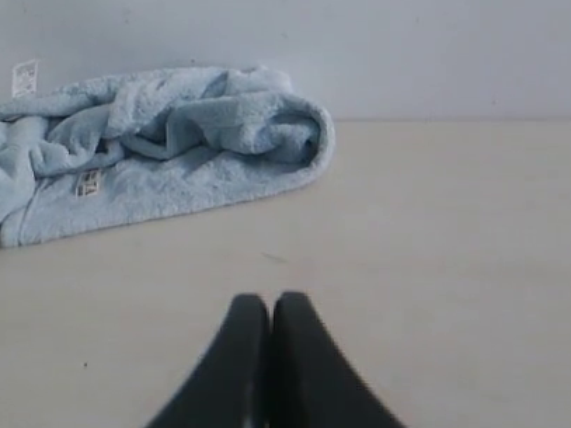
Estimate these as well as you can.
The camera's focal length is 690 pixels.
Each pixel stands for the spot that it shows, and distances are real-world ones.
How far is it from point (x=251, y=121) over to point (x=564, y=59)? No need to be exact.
~0.29 m
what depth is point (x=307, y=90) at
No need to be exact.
~0.67 m
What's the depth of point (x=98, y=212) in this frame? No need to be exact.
~0.55 m
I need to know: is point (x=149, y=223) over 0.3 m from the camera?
Yes
